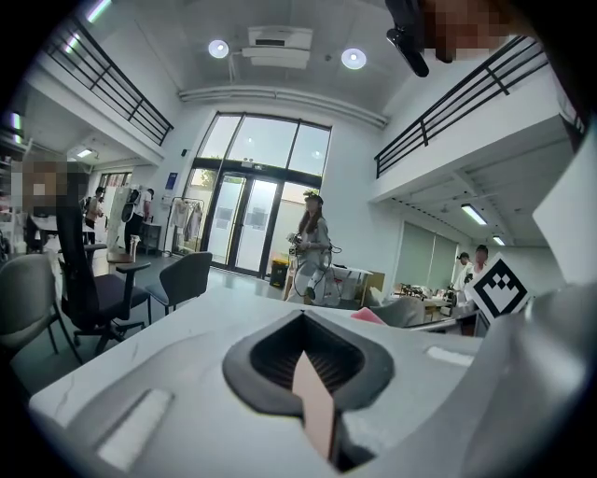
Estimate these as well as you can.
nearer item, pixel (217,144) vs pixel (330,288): Pixel (330,288)
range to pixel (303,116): 9.6 ft
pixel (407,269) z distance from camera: 10.2 ft
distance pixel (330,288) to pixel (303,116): 13.4 ft
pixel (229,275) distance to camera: 9.0 ft
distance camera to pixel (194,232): 8.1 ft
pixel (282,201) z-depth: 10.1 ft
